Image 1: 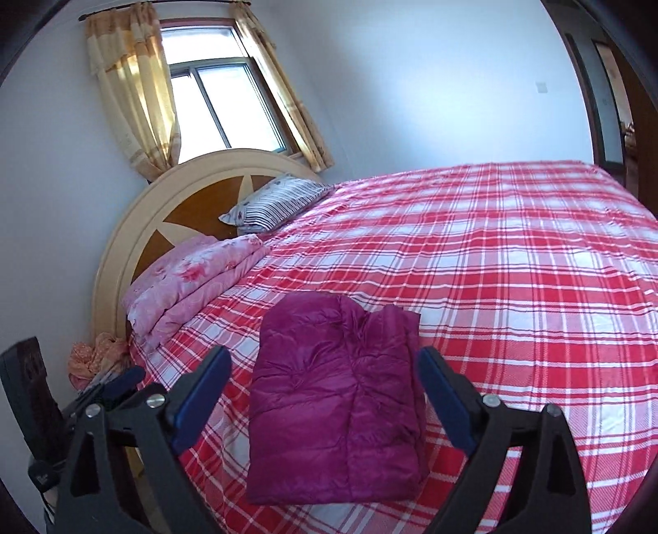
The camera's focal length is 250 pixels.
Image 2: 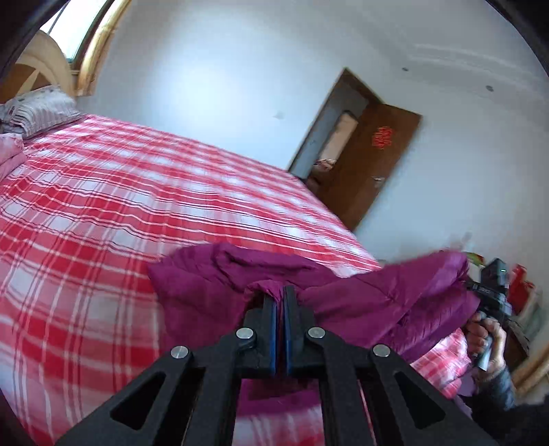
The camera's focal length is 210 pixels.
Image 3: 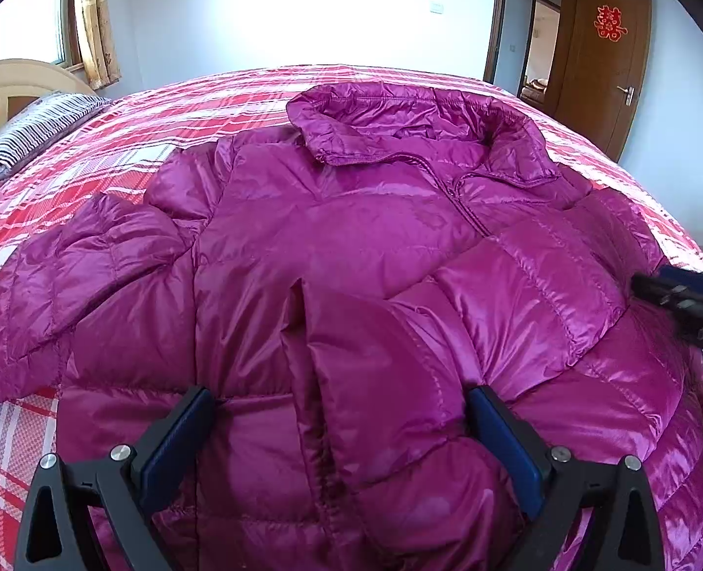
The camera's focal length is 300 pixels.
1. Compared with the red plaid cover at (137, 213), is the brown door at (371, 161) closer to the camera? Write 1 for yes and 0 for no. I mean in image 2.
0
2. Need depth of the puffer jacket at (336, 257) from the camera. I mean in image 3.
about 5.5 inches
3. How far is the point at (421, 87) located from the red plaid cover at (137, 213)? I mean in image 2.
about 127.4 inches
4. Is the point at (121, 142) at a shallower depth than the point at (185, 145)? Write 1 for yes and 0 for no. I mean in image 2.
1
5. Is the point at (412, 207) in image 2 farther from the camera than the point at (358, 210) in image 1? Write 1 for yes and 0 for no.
1
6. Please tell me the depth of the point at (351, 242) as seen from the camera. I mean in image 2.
about 36.0 inches
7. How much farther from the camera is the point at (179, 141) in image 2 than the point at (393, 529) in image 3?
38.7 inches
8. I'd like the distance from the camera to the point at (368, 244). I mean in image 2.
about 96.9 inches
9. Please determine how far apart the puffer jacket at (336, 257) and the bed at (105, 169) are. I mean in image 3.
about 13.8 inches
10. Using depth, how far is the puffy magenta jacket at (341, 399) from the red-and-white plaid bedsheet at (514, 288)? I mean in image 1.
about 14.0 inches
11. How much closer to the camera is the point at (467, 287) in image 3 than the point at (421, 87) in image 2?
64.9 inches
